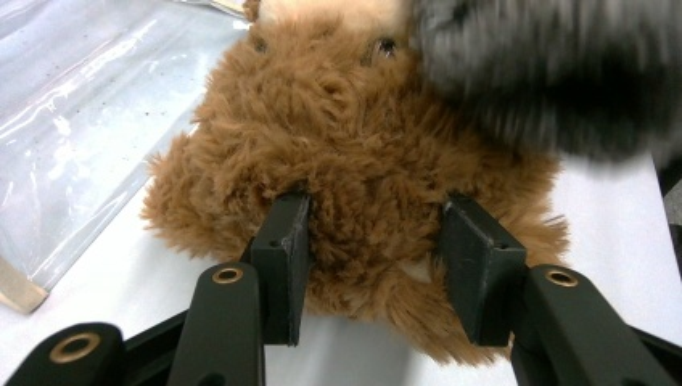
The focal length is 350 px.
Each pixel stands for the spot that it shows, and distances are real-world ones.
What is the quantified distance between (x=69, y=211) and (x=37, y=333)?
6.1 centimetres

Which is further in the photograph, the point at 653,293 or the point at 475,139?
the point at 653,293

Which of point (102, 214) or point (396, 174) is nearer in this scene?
point (396, 174)

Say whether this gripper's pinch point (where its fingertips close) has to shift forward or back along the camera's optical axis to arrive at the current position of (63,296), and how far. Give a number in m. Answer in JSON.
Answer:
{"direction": "forward", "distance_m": 0.044}

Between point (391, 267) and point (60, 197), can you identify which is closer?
point (391, 267)

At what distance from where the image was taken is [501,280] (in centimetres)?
6.9

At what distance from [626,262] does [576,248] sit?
25 mm

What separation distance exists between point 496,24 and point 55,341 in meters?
0.11

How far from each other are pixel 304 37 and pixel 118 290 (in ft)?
0.47

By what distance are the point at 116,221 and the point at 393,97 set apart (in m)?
0.16

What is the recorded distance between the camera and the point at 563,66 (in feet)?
0.26

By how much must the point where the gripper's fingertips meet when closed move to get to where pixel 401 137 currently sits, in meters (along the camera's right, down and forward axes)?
(0.006, -0.022, -0.021)

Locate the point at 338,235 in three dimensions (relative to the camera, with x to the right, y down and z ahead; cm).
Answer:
(-0.1, 1.1, 9.2)

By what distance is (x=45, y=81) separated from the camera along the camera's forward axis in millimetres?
231

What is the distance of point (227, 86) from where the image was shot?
0.10 meters

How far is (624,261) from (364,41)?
0.598 ft

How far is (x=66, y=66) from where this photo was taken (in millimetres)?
240

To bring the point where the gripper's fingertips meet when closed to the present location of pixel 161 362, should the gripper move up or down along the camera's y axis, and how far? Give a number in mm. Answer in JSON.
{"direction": "down", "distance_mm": 22}

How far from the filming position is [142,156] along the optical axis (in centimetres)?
20.2

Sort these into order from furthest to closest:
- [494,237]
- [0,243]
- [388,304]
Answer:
[0,243] > [388,304] > [494,237]

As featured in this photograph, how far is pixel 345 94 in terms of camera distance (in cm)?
9.2

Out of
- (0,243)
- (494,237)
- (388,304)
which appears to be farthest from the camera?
(0,243)

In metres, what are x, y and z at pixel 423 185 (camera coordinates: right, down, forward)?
(0.022, -0.002, 0.093)

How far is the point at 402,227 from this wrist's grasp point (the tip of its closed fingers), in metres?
0.02

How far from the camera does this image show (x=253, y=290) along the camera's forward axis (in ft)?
0.19

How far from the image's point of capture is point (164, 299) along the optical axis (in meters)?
0.16

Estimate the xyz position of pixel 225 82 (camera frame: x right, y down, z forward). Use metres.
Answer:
(-0.034, -0.033, 0.103)
